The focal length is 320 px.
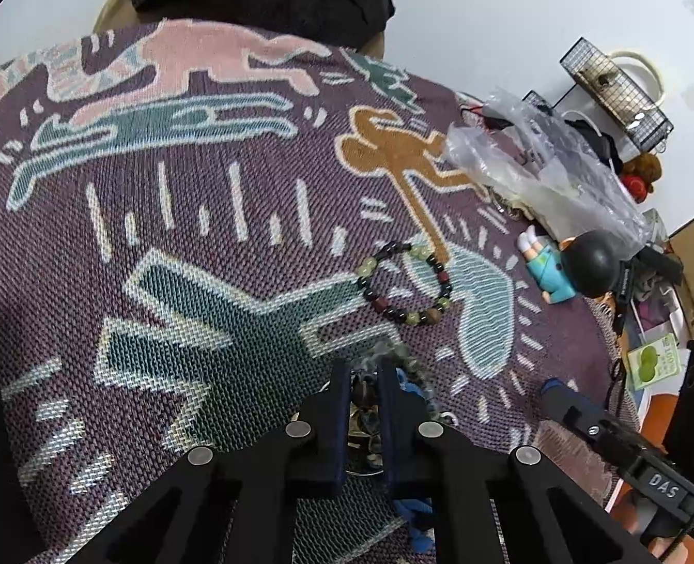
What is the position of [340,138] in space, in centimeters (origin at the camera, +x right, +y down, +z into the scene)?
(-0.6, -11.9, 24.6)

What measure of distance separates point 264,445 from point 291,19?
0.536 m

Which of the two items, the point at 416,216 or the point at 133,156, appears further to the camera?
the point at 416,216

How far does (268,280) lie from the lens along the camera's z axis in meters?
0.161

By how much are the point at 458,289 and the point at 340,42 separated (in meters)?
0.442

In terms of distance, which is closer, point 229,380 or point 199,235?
point 229,380

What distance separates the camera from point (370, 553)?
4.29 inches

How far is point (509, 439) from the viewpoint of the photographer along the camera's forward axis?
170 millimetres

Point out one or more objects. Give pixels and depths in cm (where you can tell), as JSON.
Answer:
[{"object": "woven patterned cloth", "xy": [204, 246], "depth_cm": 15.5}, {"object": "small figurine", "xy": [571, 270], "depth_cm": 23.6}, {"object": "crumpled plastic bag", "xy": [540, 174], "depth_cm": 23.8}, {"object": "beaded bracelet", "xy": [405, 283]}]

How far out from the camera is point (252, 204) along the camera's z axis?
0.591 feet

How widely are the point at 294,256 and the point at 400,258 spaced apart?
73 millimetres

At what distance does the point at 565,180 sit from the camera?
25.1cm

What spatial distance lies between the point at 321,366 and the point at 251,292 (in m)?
0.050

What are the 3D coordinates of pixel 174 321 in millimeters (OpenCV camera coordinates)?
(-79, 18, 131)

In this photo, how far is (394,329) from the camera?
17.9 centimetres

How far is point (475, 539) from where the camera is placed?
39 mm

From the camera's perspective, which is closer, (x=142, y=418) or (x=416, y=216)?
(x=142, y=418)

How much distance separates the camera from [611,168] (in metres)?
0.384
